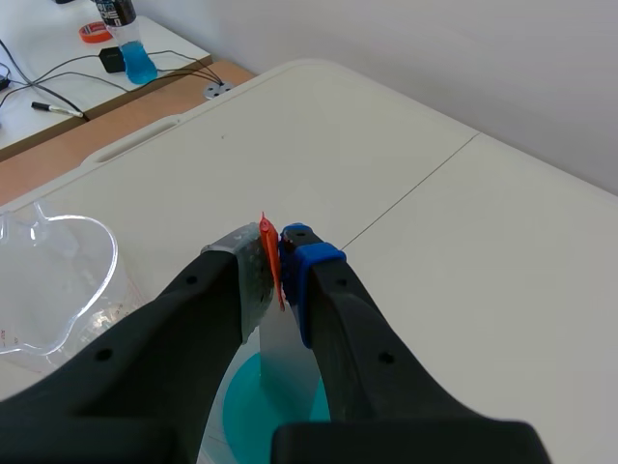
Prompt: Please determine whether point (30, 63) is closer to the camera than point (562, 202).
Response: nope

Prompt: How far away does point (479, 237) sit from the point where this was shot?
Response: ~318 millimeters

Prompt: How far would I have to move to get from point (562, 202) to point (123, 216) in a straight line?
Response: ~401 millimeters

Prompt: Okay, point (123, 216) versus point (115, 86): which one's closer to the camera?
Response: point (123, 216)

Prompt: How far into the scene is point (36, 17), counting from the camera?
Response: ~1117 millimeters

